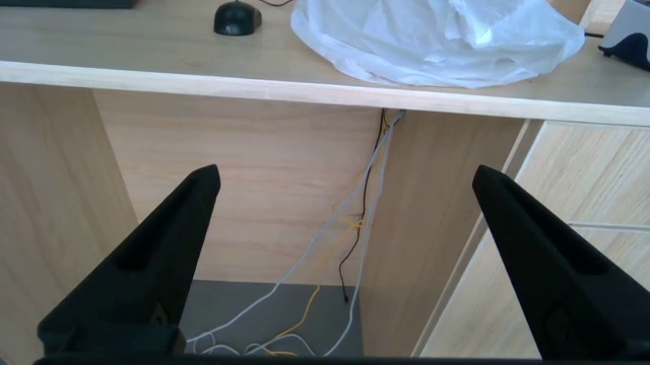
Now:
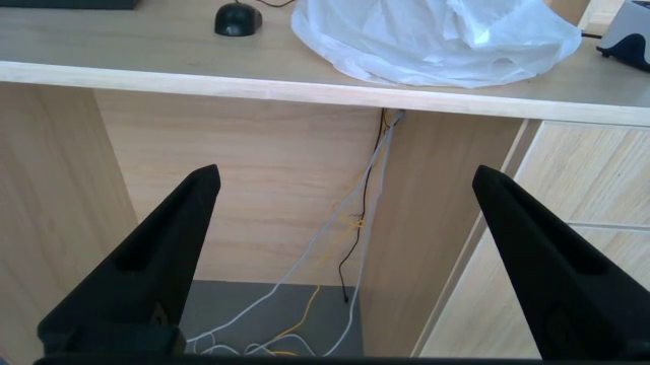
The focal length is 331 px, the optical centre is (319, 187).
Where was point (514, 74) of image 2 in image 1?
[515, 74]
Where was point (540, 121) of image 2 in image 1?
[542, 121]
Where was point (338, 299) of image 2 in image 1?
[338, 299]
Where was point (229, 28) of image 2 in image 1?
[228, 28]
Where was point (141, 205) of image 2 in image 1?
[141, 205]
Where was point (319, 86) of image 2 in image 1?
[319, 86]
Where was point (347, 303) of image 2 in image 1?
[347, 303]
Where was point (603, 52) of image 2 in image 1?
[605, 51]
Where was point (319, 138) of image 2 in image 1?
[319, 138]
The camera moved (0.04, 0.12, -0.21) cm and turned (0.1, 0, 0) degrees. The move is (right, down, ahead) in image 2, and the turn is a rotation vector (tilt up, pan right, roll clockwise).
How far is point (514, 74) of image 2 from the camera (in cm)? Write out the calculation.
Match in image 1: (515, 74)
Lens distortion: small
Corrected for the turn = (515, 74) rotated by (-0.1, 0, 0) degrees = (515, 75)
Parallax in x = 515 - 514 = 1 px, too small to triangulate
Estimated depth ≈ 27.8 cm
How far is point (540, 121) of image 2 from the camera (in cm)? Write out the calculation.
Match in image 1: (542, 121)
Lens distortion: small
Corrected for the turn = (542, 121) rotated by (-0.1, 0, 0) degrees = (542, 122)
Parallax in x = 542 - 540 = 2 px, too small to triangulate
Estimated depth ≈ 30.4 cm
